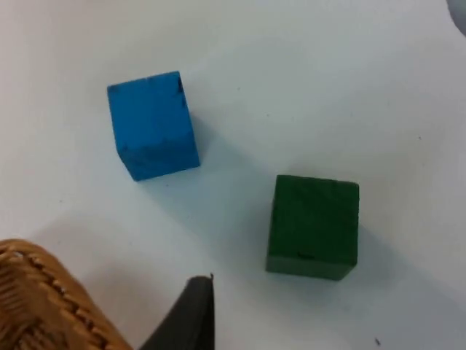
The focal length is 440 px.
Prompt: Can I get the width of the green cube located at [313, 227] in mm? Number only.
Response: 48

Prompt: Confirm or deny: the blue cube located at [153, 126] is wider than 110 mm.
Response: No

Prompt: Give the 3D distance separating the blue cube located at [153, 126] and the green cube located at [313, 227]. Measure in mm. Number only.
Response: 113

